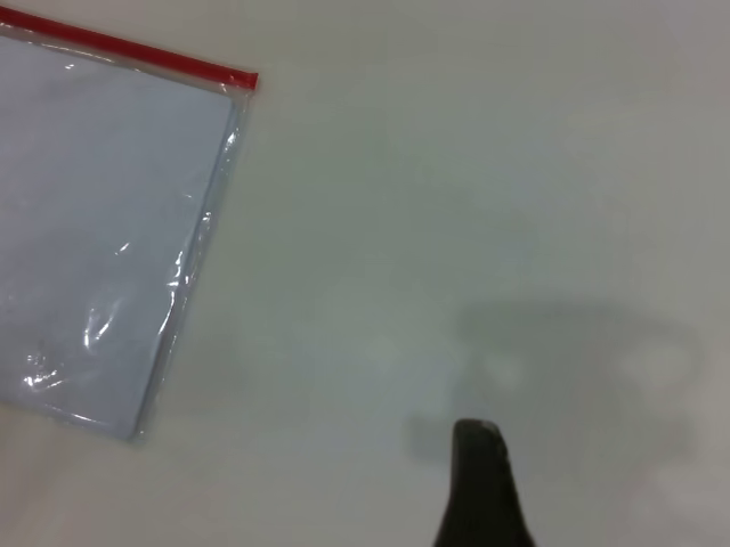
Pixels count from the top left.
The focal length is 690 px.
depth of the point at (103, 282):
43.3 centimeters
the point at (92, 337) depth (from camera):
43.0 centimeters
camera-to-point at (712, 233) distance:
41.1 centimeters
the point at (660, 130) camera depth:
41.8 centimeters
